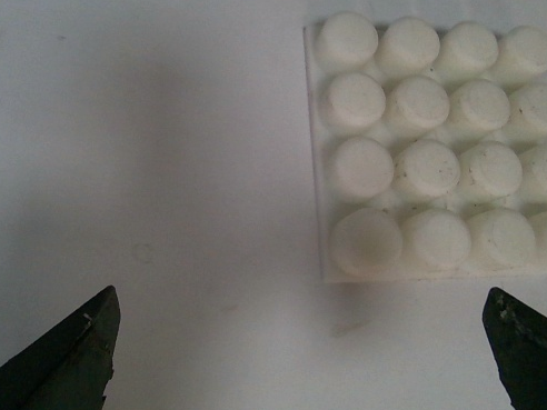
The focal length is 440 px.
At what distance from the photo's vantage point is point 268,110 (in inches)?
7.54

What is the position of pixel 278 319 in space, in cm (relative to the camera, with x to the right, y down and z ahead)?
(0.2, 4.5, 17.4)

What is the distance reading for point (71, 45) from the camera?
0.184 metres

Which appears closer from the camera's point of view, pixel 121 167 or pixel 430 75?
pixel 121 167

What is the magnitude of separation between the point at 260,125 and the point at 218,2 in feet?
0.207

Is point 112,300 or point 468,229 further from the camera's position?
point 468,229

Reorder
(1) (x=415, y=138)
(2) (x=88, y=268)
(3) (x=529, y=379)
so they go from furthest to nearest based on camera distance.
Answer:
(1) (x=415, y=138) > (2) (x=88, y=268) > (3) (x=529, y=379)

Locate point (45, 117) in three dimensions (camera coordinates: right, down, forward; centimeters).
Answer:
(-9.2, -3.5, 17.3)

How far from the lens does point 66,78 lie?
18.0 cm

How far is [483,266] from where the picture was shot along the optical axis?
0.190 metres

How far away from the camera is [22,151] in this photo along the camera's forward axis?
16.8 centimetres

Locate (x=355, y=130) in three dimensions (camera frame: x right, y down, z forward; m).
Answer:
(0.035, -0.032, 0.192)

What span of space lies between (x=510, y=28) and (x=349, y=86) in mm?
105

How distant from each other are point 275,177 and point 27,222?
97mm

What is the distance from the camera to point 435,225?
181 mm

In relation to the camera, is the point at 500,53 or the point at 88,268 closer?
the point at 88,268

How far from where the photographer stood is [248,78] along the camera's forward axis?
19.4 centimetres

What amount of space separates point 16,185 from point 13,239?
21 millimetres

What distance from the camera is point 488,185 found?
0.624 ft

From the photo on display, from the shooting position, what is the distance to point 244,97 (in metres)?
0.191

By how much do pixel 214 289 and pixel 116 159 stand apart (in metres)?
0.065

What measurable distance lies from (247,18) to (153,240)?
110mm

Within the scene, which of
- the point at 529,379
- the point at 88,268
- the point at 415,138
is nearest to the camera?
the point at 529,379
